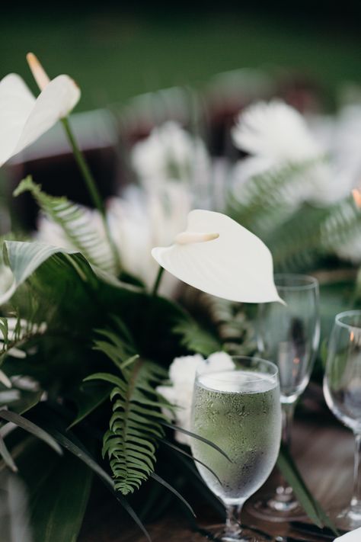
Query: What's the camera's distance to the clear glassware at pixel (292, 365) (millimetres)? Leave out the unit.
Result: 978
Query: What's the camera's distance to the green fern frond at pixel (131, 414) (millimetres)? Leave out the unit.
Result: 881
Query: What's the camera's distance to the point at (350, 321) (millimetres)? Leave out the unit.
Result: 948
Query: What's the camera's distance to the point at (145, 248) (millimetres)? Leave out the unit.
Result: 1084
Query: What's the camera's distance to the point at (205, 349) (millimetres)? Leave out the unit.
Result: 970
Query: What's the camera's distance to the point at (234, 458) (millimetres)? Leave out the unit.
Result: 859
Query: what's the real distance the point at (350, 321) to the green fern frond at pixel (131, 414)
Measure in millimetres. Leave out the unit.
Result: 204
